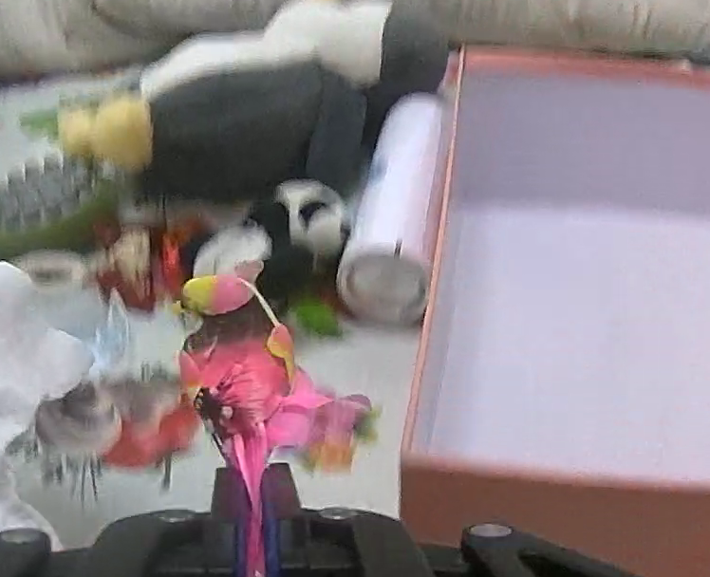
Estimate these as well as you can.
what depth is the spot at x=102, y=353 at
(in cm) 42.1 centimetres, roughly.
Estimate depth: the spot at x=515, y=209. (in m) That's 0.518 metres.
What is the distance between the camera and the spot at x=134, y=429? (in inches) Approximately 14.7 inches.
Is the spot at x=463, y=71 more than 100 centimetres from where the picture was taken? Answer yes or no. No
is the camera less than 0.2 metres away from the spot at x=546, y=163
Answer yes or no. No
